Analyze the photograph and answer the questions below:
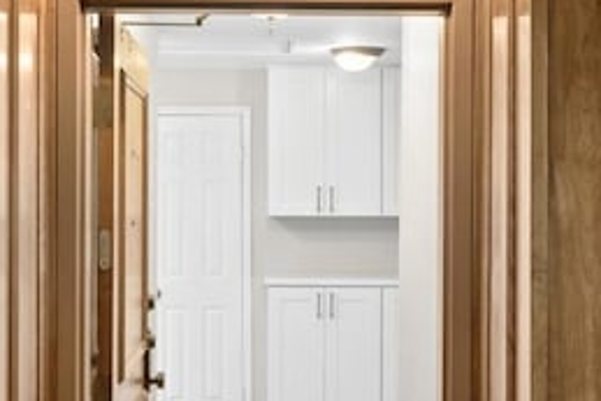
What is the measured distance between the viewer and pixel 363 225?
7.46 meters

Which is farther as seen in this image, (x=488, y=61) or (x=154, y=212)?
(x=154, y=212)

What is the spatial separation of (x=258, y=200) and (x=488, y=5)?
15.9 feet

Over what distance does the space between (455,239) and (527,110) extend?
2.15 feet

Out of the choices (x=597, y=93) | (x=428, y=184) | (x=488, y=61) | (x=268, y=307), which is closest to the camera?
(x=597, y=93)

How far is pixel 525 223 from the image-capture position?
7.76ft

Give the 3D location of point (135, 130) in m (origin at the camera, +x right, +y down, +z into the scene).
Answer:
(-0.58, -0.24, 3.87)

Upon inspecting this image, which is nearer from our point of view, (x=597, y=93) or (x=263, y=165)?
(x=597, y=93)

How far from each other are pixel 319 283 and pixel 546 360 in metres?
4.99

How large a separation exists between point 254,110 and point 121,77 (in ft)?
13.4

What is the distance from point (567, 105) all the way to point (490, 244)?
0.55 m

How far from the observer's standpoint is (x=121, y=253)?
3414mm

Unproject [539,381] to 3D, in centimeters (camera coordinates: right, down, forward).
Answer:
(49, 37, 231)

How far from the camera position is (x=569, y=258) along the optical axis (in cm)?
232

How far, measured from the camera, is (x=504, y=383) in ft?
8.43

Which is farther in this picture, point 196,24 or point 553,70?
point 196,24

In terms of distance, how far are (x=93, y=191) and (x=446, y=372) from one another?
114 centimetres

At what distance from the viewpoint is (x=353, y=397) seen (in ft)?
23.7

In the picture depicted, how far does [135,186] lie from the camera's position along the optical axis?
384 cm

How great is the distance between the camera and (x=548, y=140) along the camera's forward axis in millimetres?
2320

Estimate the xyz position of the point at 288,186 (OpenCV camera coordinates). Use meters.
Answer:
(-0.08, -0.09, 7.33)

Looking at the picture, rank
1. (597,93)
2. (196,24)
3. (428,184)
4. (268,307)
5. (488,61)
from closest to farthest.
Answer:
(597,93) → (488,61) → (428,184) → (196,24) → (268,307)

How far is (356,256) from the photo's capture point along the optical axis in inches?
294
